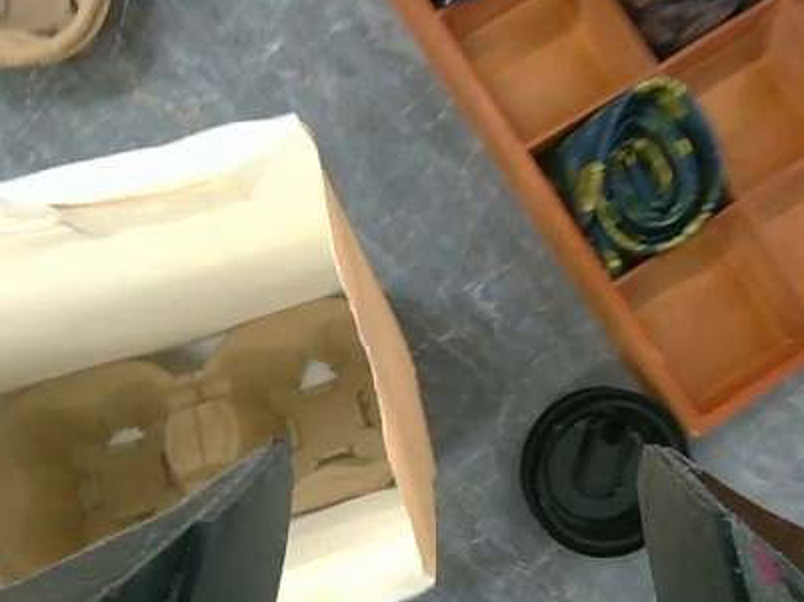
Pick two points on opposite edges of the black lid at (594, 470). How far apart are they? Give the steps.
Real size ≈ 8.6 cm
Opposite edges: (561, 542), (630, 393)
Apparent size = √((630 - 561)² + (542 - 393)²) = 164 px
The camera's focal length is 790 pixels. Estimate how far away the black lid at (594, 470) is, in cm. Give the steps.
Depth = focal length · real size / apparent size = 790 · 8.6 / 164 = 41.4 cm
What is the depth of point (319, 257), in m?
0.311
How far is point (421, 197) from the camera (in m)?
0.449
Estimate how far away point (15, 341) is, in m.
0.302
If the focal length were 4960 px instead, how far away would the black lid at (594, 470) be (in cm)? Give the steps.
Depth = focal length · real size / apparent size = 4960 · 8.6 / 164 = 260.1 cm
